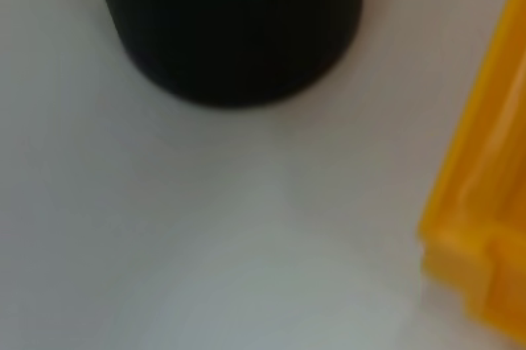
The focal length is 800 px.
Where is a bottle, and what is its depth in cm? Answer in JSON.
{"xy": [225, 36], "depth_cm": 22.2}
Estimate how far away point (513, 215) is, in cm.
23.0
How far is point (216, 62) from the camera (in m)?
0.23
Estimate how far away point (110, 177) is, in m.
0.24
